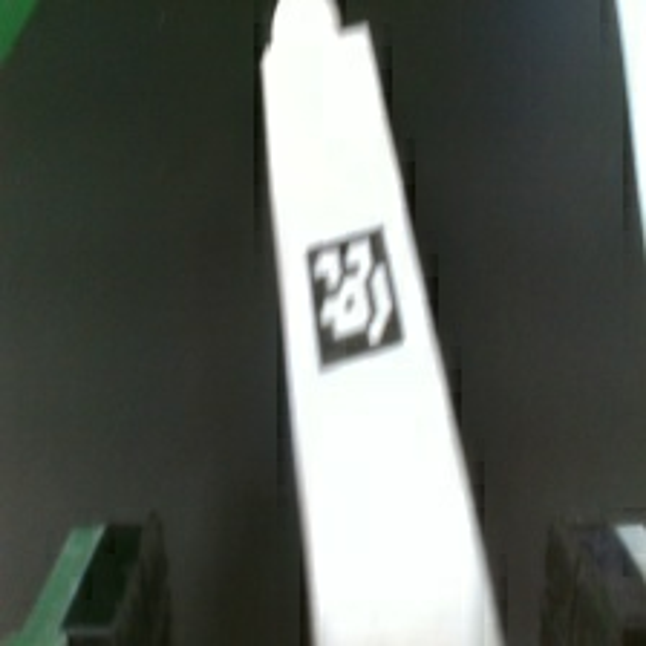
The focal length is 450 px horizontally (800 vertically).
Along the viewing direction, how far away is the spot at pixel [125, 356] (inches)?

5.2 inches

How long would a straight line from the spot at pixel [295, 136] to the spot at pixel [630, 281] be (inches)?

4.2 inches

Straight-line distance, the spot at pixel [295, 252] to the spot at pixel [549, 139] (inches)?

4.3 inches

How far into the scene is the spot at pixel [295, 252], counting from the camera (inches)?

4.2 inches

